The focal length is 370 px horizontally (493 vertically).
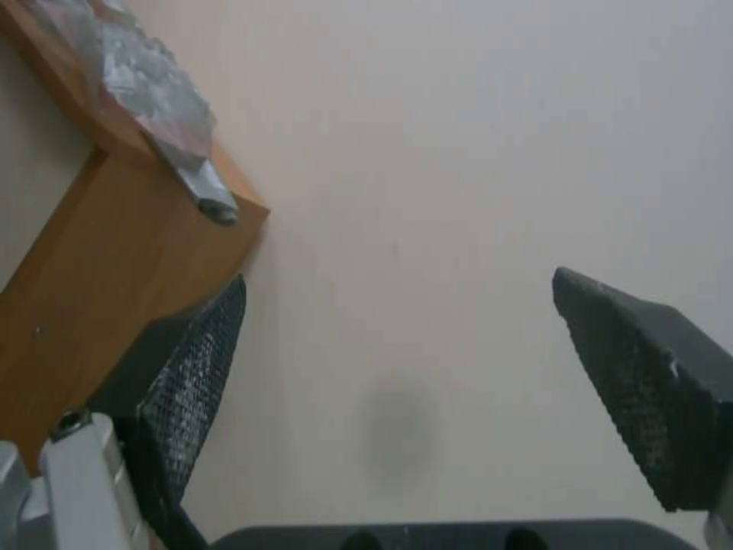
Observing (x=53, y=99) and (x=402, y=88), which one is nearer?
(x=53, y=99)

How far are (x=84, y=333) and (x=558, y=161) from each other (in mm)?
633

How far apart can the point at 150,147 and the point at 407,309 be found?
0.390 m

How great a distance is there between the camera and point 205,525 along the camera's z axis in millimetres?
639

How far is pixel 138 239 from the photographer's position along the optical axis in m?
0.371

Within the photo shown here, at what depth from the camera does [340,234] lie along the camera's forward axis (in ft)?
1.968

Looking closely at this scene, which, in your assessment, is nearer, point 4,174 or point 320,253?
point 4,174

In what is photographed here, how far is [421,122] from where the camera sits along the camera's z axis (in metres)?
0.580

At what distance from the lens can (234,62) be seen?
0.610m

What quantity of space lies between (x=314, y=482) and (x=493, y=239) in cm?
41.5

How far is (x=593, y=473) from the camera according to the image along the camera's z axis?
1.860 ft

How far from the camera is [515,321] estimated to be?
573mm

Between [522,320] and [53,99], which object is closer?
[53,99]

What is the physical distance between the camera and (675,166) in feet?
1.716

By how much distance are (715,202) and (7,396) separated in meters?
0.856

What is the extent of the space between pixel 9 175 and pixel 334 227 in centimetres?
38.5

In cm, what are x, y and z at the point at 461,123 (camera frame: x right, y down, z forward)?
(14.4, -17.7, 57.2)

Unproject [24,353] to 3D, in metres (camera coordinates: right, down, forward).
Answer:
(-0.312, 0.053, 0.332)

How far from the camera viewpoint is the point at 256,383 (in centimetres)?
62.1

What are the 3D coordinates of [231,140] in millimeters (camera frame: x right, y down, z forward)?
(-227, -168, 613)

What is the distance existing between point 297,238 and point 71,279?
1.052ft
